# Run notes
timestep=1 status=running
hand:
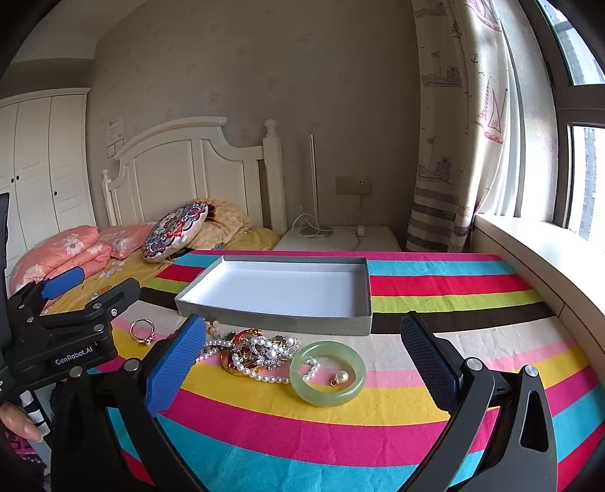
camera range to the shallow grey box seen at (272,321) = 291 mm
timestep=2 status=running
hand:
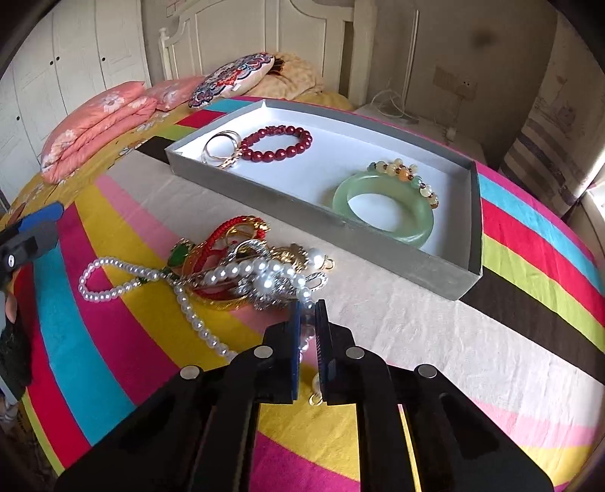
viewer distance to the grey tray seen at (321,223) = 150 mm
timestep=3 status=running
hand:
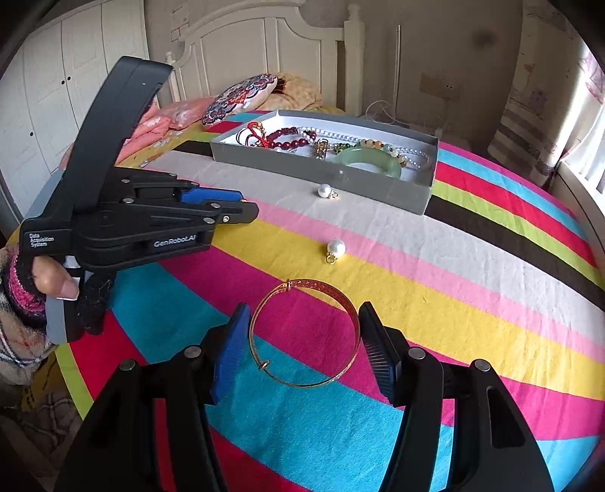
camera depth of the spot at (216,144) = 283 mm
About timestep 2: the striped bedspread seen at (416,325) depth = 125 mm
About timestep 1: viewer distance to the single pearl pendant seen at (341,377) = 211 mm
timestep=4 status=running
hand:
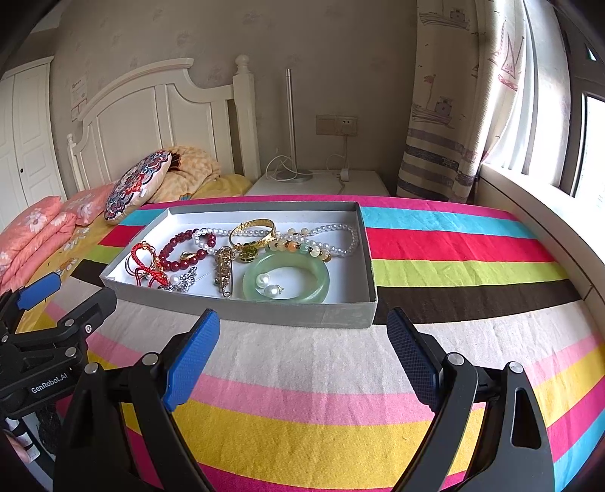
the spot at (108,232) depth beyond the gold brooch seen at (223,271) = 466 mm
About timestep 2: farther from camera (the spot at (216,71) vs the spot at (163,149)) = the spot at (216,71)
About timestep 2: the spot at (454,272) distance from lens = 115 mm
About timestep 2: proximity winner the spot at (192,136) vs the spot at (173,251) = the spot at (173,251)
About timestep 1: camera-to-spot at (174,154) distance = 1155 mm
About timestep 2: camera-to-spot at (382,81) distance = 736 mm
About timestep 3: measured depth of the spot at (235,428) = 99 mm
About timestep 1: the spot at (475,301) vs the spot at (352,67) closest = the spot at (475,301)
